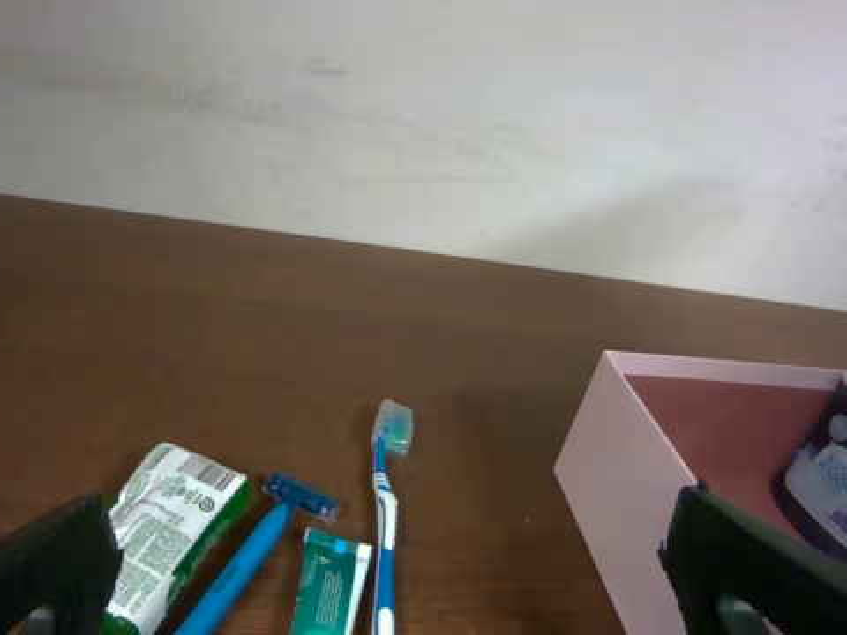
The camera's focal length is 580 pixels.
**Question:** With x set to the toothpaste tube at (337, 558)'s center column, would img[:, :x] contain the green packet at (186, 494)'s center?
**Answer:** Yes.

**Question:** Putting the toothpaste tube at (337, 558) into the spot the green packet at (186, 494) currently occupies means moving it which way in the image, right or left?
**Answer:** Left.

